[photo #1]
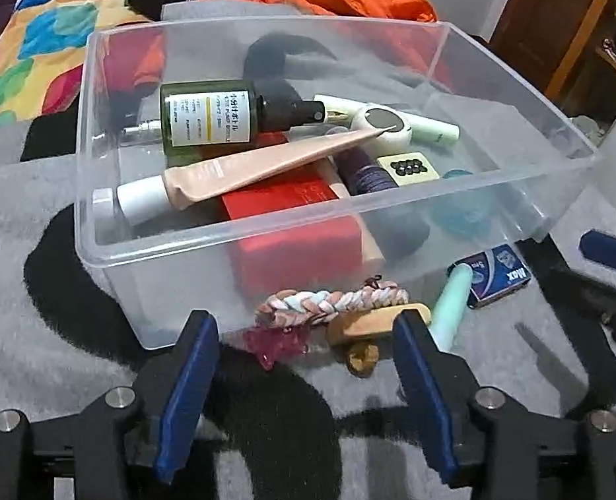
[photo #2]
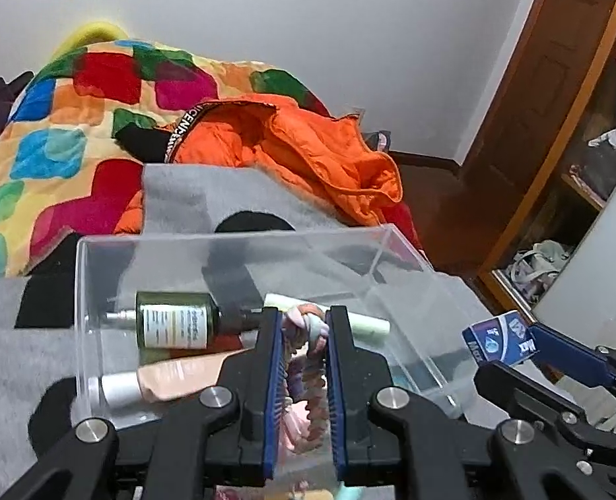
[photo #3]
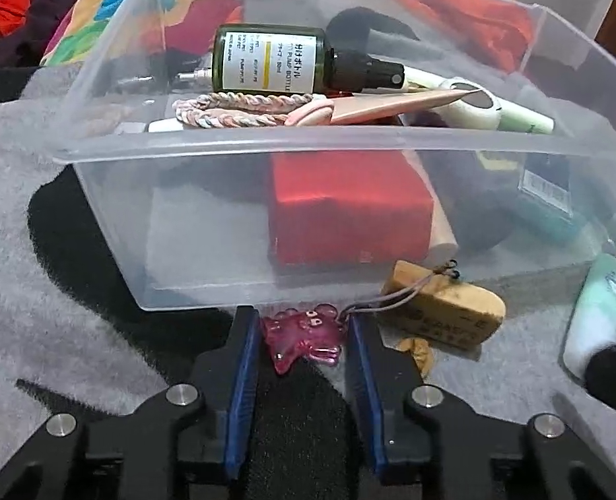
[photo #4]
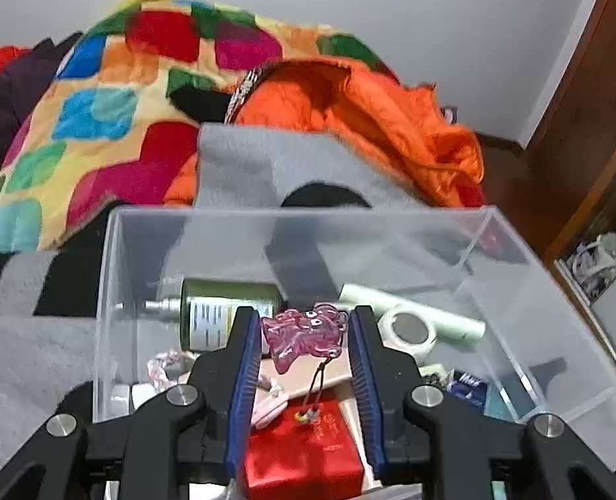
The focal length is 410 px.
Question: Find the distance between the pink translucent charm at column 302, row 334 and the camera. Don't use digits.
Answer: one hundred twenty-six millimetres

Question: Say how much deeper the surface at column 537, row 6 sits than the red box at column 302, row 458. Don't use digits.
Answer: one thousand four hundred fifty millimetres

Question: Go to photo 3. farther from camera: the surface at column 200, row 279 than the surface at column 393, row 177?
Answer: yes

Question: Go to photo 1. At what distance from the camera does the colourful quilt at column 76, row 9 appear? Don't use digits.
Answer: four hundred ninety-five millimetres

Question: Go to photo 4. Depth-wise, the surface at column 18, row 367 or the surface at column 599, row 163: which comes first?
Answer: the surface at column 18, row 367

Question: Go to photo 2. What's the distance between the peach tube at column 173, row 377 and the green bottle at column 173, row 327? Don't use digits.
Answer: thirty-three millimetres

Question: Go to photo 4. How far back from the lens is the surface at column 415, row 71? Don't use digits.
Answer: one thousand eight hundred forty-four millimetres

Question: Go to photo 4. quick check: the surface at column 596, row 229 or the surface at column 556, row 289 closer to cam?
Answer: the surface at column 556, row 289

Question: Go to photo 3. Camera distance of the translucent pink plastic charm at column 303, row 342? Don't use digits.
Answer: one hundred twenty-five millimetres

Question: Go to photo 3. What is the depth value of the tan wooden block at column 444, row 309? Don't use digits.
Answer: one hundred twenty millimetres

